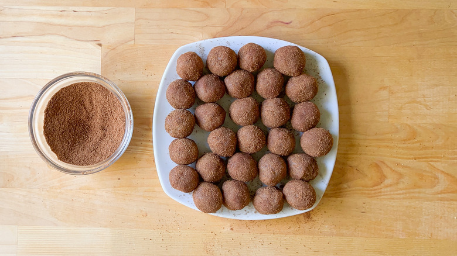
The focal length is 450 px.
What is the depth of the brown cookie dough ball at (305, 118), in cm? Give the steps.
Opposite edges: (305, 101), (305, 131)
True size ≈ 3.1 cm
Size in pixels = 131 − 101 = 30 px
Distance = focal length × true size ÷ size in pixels = 450 × 3.1 ÷ 30 = 46.5 cm
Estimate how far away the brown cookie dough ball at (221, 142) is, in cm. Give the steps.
Opposite edges: (222, 126), (222, 156)
True size ≈ 3.2 cm
Size in pixels = 156 − 126 = 30 px
Distance = focal length × true size ÷ size in pixels = 450 × 3.2 ÷ 30 = 48.0 cm
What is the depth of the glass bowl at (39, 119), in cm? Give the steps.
Opposite edges: (28, 123), (133, 123)
True size ≈ 11.4 cm
Size in pixels = 133 − 28 = 105 px
Distance = focal length × true size ÷ size in pixels = 450 × 11.4 ÷ 105 = 48.9 cm
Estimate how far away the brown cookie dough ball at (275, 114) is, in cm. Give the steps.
Opposite edges: (275, 97), (275, 127)
True size ≈ 3.2 cm
Size in pixels = 127 − 97 = 30 px
Distance = focal length × true size ÷ size in pixels = 450 × 3.2 ÷ 30 = 48.0 cm
